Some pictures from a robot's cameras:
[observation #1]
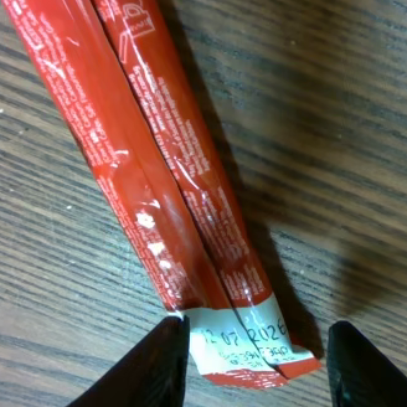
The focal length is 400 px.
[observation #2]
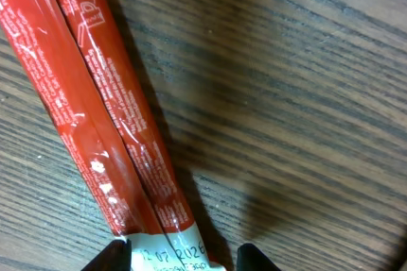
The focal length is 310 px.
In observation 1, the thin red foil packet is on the left.
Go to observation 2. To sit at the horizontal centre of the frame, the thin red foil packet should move right.
